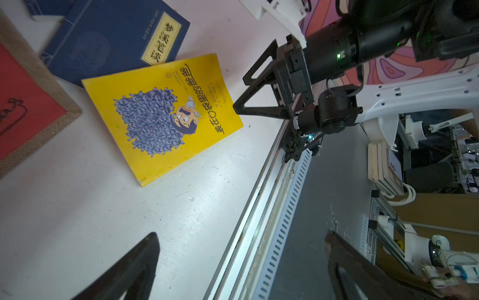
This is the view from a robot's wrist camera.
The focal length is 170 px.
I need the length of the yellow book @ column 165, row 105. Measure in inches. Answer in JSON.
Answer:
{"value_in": 8.1}
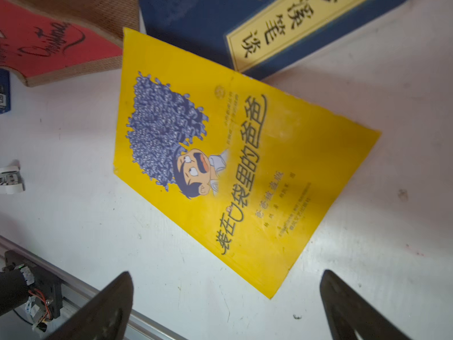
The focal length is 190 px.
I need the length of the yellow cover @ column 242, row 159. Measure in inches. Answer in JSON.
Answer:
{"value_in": 8.4}
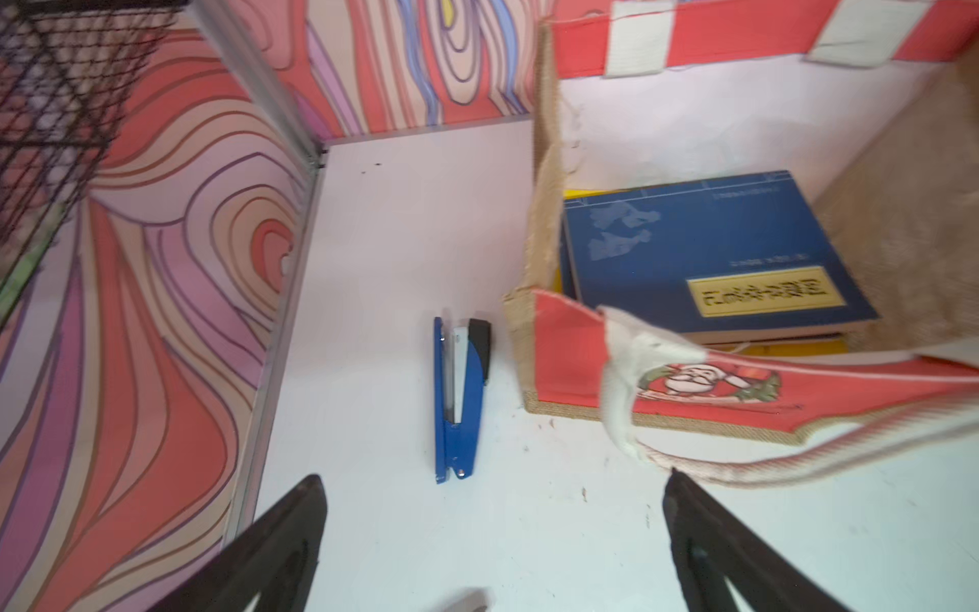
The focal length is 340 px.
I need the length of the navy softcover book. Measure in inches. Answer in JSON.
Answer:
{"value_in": 7.5}
